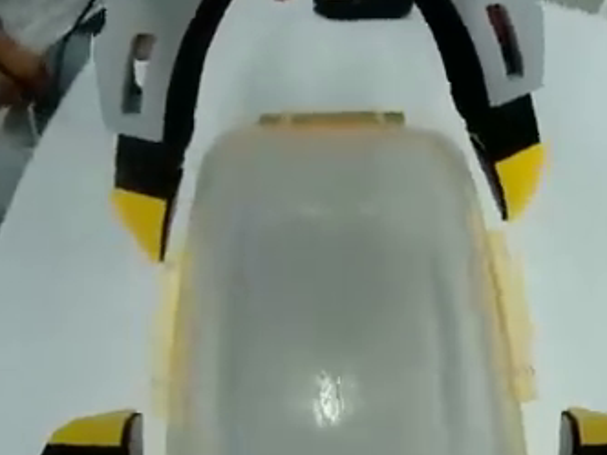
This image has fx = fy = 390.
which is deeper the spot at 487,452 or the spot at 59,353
spot at 59,353

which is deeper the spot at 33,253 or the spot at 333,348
spot at 33,253

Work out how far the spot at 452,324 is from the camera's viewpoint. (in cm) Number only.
17.7

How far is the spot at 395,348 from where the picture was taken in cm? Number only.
17.4

